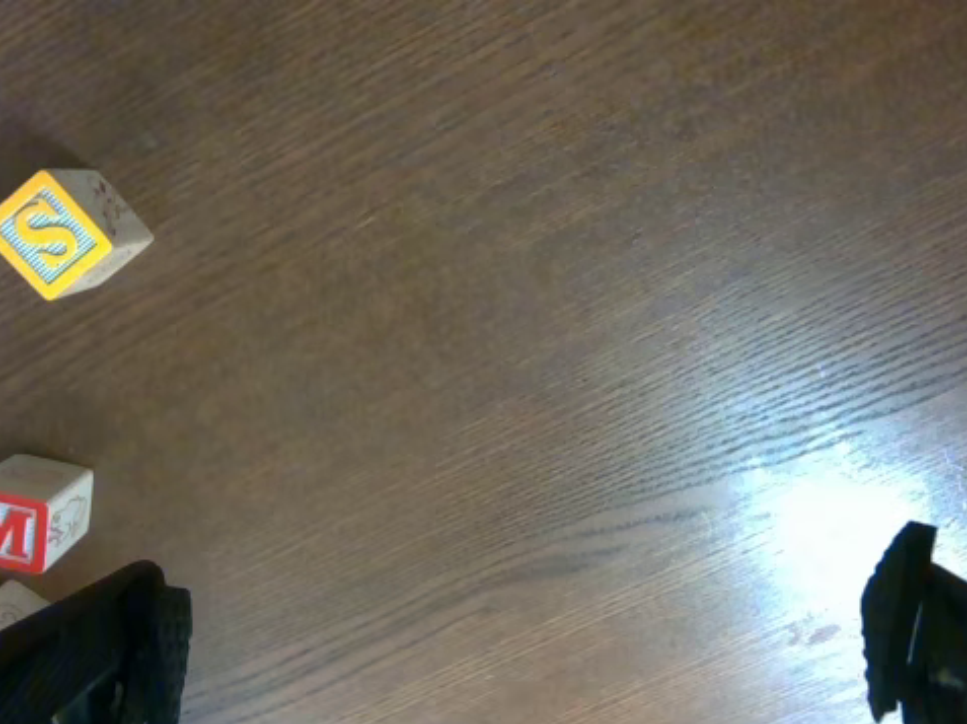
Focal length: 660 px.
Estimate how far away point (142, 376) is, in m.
0.251
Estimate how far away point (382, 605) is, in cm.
28.5
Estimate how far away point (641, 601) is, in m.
0.291
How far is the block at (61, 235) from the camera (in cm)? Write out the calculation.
Physical size ≈ 4.1 cm
Edge pixels: (20, 273), (113, 189)
Size in the image = √((113 − 20)² + (273 − 189)²) = 125 px
Distance = focal length × physical size / size in the image = 660 × 4.1 / 125 = 21.6 cm
